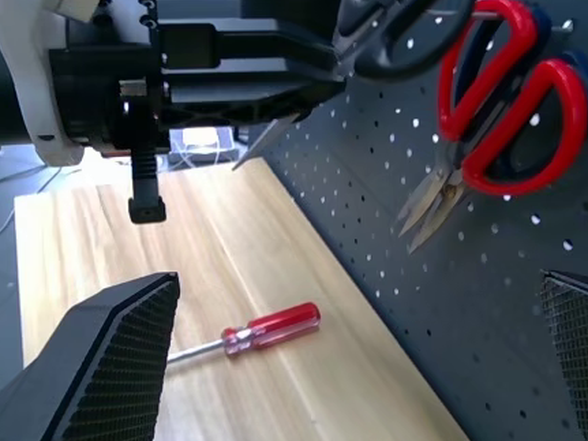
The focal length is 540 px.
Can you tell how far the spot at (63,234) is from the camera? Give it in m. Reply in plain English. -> The distance from the camera to the spot at (63,234) is 0.547 metres.
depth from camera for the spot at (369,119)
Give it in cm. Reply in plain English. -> The spot at (369,119) is at a depth of 42.7 centimetres.
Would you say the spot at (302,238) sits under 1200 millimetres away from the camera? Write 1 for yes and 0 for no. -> 1
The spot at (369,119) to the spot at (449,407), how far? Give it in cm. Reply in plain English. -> The spot at (369,119) and the spot at (449,407) are 23.2 centimetres apart.
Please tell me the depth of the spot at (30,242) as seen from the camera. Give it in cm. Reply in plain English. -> The z-distance from the camera to the spot at (30,242) is 53.2 centimetres.
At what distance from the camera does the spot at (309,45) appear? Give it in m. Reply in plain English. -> From the viewpoint of this photo, the spot at (309,45) is 0.236 metres away.
